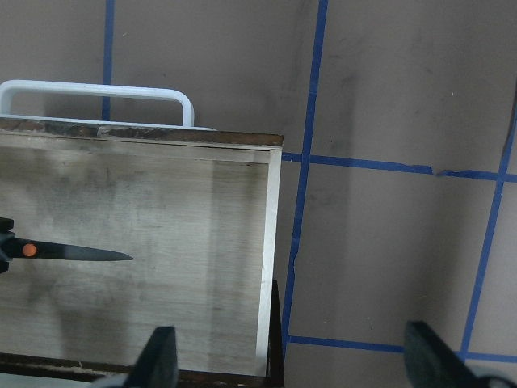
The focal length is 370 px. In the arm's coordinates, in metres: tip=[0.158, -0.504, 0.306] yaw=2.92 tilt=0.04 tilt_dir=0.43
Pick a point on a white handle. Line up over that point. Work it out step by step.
White handle: pixel (10, 88)
Going straight down, the gripper lands at: (278, 212)
Error right in the image: about -0.226 m
Error up in the image: about 0.133 m
Image right, in the arm's axes = (cos(yaw), sin(yaw)) = (cos(2.92), sin(2.92)) = (-0.976, 0.220)
Image up, in the arm's axes = (-sin(yaw), cos(yaw)) = (-0.220, -0.976)
Move = error right * image right + error up * image up = -0.226 * (-0.976, 0.220) + 0.133 * (-0.220, -0.976) = (0.191, -0.180) m
Target = tip + move = (0.158, -0.504) + (0.191, -0.180) = (0.349, -0.684) m
Distance to move = sqrt(0.191^2 + (-0.180)^2) = 0.262 m
Lined up already (within 0.02 m)? 0.262 >= 0.02, so no
